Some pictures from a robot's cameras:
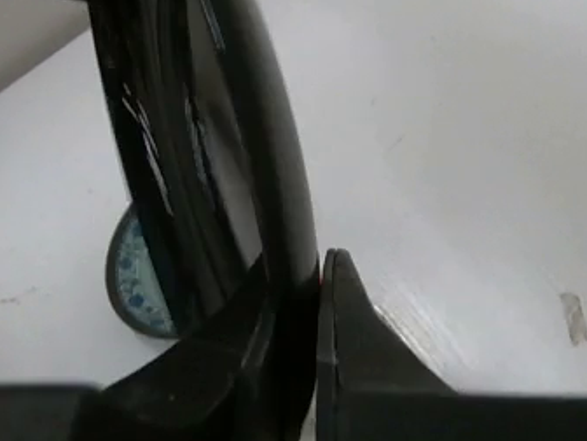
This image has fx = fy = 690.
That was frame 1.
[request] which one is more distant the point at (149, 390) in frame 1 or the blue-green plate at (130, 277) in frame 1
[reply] blue-green plate at (130, 277) in frame 1
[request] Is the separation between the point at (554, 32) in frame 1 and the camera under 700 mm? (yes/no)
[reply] yes
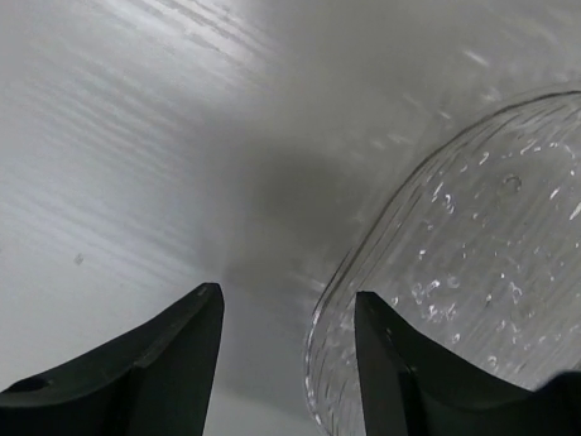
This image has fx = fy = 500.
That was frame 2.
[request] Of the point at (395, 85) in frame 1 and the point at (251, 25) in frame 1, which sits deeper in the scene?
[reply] point at (395, 85) in frame 1
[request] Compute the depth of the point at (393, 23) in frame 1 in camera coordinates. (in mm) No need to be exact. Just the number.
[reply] 539
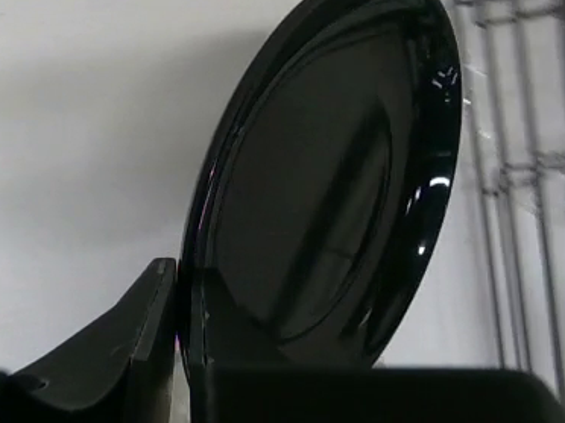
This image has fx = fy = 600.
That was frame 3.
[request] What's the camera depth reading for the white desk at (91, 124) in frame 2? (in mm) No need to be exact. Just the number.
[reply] 141
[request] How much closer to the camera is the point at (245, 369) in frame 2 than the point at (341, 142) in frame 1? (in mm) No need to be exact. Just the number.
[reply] 329
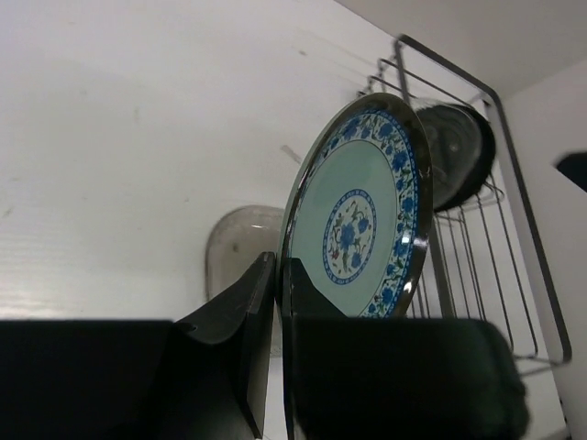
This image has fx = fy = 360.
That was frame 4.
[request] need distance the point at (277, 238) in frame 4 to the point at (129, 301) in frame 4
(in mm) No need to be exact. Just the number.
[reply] 156
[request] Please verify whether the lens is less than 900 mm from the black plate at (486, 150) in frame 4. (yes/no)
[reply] yes
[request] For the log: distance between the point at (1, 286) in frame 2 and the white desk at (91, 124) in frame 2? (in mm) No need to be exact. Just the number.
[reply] 64
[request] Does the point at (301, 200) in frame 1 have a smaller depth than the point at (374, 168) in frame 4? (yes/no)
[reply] yes
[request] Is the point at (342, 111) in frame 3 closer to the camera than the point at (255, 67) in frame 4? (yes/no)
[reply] yes
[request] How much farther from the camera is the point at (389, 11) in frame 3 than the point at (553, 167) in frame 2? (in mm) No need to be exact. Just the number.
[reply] 48
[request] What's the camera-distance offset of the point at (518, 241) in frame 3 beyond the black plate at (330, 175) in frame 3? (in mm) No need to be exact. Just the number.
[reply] 201
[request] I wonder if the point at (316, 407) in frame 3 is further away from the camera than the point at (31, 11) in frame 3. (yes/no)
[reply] no
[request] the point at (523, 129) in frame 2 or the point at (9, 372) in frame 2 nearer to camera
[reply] point at (523, 129) in frame 2
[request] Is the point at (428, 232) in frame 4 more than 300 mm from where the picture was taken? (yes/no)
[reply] no
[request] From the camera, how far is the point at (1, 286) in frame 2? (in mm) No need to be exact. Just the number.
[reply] 160
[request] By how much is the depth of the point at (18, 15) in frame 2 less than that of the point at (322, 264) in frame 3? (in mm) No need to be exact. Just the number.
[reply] 83
